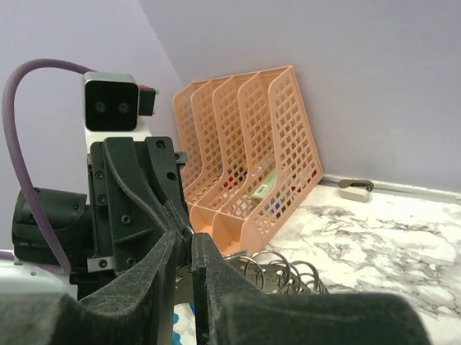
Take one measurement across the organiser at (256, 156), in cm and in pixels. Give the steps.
True size ≈ 39.2 cm
Opposite edges: (234, 75), (264, 245)
Size in pixels = √((264 - 234)² + (245 - 75)²) = 173 px
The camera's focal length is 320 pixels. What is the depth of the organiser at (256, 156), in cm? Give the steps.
Distance from the camera = focal length · true size / size in pixels = 320 · 39.2 / 173 = 72.5 cm
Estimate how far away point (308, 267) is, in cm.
58.4
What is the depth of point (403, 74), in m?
0.513
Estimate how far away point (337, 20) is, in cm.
52.7
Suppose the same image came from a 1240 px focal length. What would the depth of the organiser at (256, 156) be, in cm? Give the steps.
Distance from the camera = focal length · true size / size in pixels = 1240 · 39.2 / 173 = 281.0 cm
